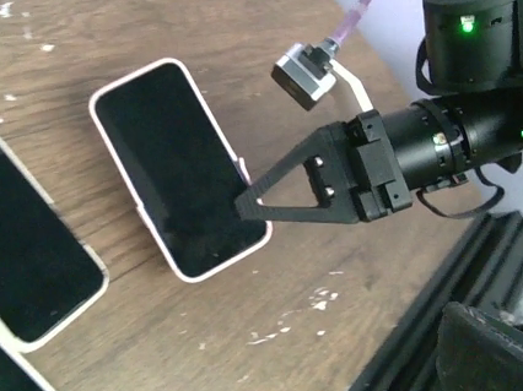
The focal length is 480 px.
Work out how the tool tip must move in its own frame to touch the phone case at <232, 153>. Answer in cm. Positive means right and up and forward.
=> 1.5, -7.0, 25.0
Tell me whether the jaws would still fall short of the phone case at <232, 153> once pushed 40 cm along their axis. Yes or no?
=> no
